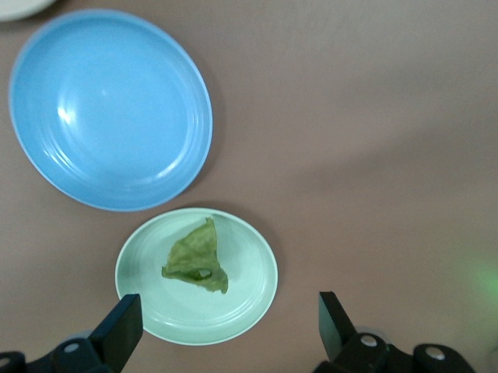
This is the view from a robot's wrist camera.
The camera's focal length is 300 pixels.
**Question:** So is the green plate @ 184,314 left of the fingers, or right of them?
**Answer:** The lateral correction needed for the green plate @ 184,314 is to the left.

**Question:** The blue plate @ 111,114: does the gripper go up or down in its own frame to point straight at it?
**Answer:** In the tool frame, pointing straight at the blue plate @ 111,114 requires the gripper to move up.

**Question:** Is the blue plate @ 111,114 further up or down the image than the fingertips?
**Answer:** In the image, the blue plate @ 111,114 appears further up.

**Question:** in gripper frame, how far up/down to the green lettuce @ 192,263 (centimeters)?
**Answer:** The up/down offset of the green lettuce @ 192,263 from the tool axis, in the tool frame, is 4.0 cm down.

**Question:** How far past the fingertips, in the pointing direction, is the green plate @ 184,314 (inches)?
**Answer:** The along-axis distance from the fingertips to the green plate @ 184,314 works out to 8.9 in.

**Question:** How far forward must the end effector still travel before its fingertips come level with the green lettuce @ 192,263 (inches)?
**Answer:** Along the tool axis, the green lettuce @ 192,263 sits beyond the tool tip by 6.1 in.

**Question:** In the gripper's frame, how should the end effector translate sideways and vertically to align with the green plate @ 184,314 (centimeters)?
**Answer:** To center the green plate @ 184,314 on the tool axis, the gripper moves 7.7 cm to the left and 13.7 cm down.

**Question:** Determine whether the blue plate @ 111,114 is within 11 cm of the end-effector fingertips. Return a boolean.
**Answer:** False

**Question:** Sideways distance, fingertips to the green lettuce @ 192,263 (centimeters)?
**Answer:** To be in line with the green lettuce @ 192,263, the fingertips should slide 5.0 cm to the left.

